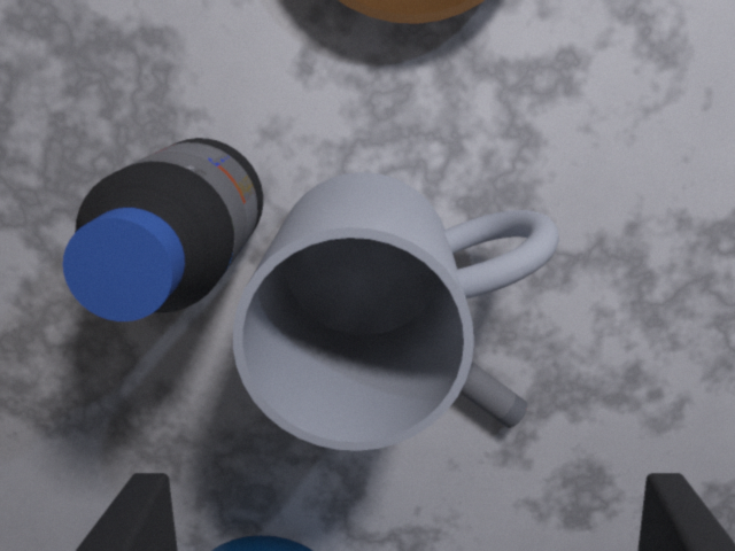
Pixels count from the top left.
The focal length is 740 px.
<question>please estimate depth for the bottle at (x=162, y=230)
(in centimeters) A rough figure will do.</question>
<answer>Roughly 21 cm.</answer>
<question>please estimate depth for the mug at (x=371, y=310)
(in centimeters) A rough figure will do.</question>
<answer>Roughly 31 cm.</answer>
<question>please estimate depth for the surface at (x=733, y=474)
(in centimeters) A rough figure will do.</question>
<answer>Roughly 34 cm.</answer>
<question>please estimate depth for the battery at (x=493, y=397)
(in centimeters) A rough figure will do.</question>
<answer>Roughly 31 cm.</answer>
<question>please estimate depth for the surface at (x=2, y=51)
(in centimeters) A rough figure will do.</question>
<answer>Roughly 29 cm.</answer>
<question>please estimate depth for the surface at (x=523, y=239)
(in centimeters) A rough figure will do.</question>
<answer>Roughly 31 cm.</answer>
